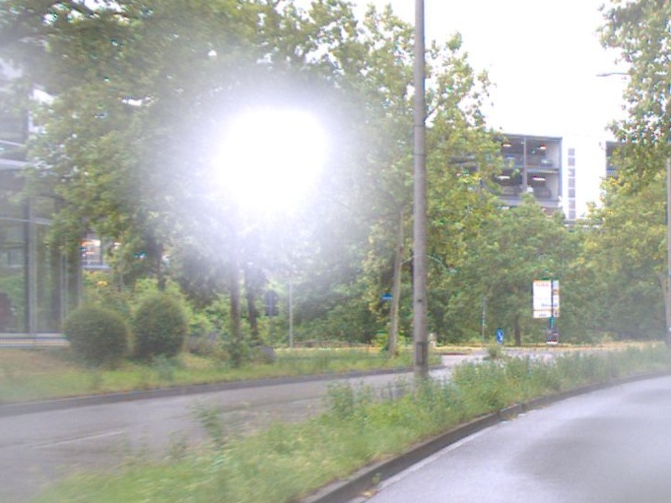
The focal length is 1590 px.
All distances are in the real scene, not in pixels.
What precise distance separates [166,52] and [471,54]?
29.7 meters

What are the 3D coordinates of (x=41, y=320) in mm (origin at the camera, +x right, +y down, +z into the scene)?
(-9140, 2104, 51658)

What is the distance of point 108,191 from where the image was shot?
130 ft

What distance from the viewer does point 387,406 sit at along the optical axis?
23.1 metres

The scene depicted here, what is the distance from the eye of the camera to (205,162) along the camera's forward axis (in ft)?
151

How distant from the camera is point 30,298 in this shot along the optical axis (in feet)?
169

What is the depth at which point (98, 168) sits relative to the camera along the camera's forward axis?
39.7 meters

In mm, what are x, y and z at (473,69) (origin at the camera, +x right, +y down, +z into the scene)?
(4796, -6050, 55642)

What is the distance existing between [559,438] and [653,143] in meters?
16.8

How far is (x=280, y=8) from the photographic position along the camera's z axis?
44.4 meters

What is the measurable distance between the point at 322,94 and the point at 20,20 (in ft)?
36.9

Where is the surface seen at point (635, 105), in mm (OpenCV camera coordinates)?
(6903, -3228, 36460)

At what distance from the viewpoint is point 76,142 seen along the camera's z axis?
4265 centimetres

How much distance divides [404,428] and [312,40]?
24.5 meters

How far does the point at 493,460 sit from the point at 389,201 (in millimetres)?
40274

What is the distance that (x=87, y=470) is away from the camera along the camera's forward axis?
12.2m

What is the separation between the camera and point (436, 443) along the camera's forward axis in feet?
64.3
